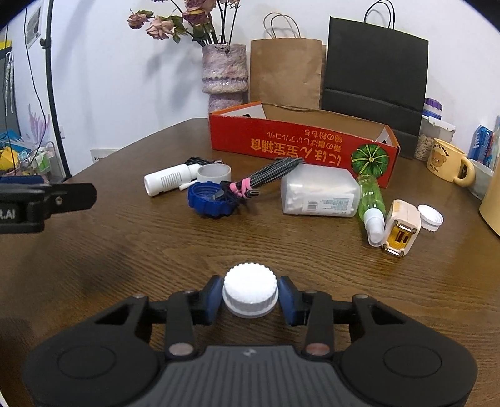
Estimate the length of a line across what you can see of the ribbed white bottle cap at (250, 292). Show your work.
True span ≈ 3.8 cm
Edge pixels: (250, 262), (250, 318)
Span in the image = 318 − 262 = 56 px
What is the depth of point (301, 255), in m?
0.207
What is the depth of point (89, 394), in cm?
3.2
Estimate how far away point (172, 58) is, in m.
0.647
